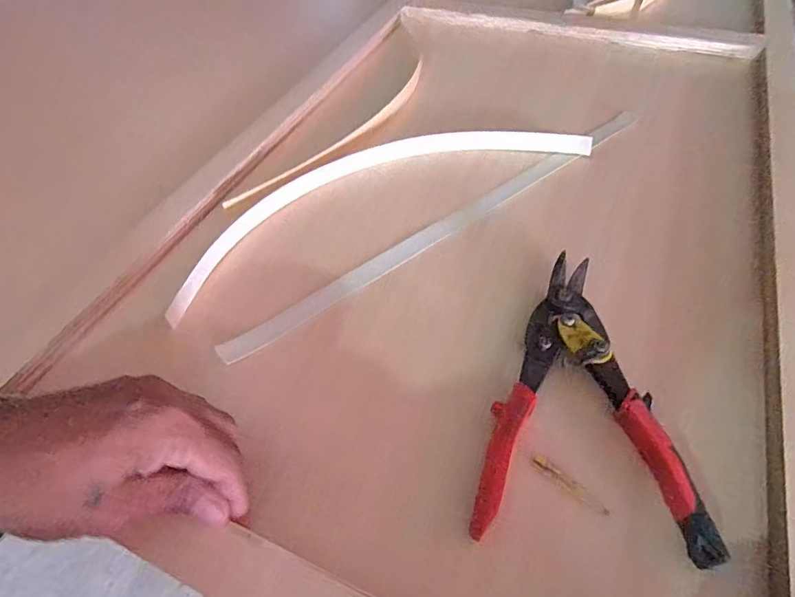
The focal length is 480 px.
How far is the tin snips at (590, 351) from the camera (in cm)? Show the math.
Edges: (560, 252), (725, 561)
Physical size ≈ 25.3 cm
Apparent size = √((725 - 560)² + (561 - 252)²) = 350 px
Distance = focal length · physical size / apparent size = 480 · 25.3 / 350 = 34.7 cm
